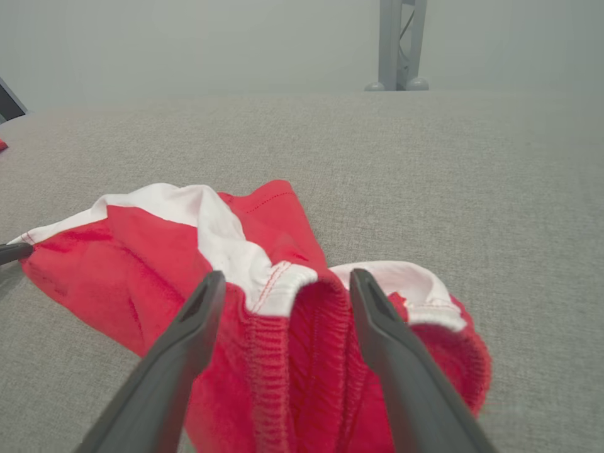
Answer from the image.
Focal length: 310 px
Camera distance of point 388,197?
0.22 m
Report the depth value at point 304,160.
0.27 m
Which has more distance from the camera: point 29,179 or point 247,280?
point 29,179
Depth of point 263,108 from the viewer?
0.35 m
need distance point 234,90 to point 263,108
0.38 m
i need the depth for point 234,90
0.68 m
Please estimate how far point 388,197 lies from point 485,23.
0.47 m
